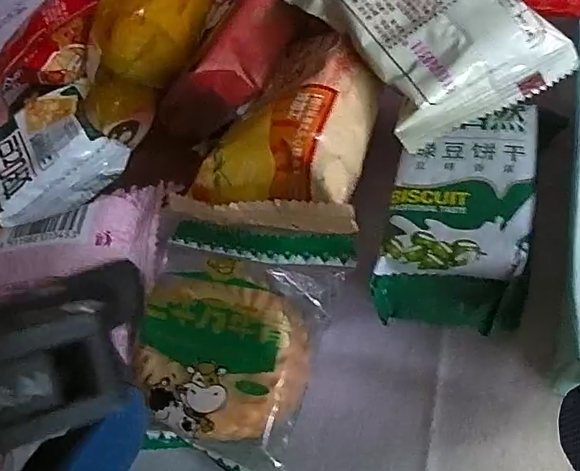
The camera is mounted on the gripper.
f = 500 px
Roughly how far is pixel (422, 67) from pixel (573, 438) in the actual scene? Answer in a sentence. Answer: Measured point to point, pixel (422, 67) and pixel (573, 438) are 4.2 inches apart.
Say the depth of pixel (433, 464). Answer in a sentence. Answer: The range from the camera to pixel (433, 464) is 4.6 inches.
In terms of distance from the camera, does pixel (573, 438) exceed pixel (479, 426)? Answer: No
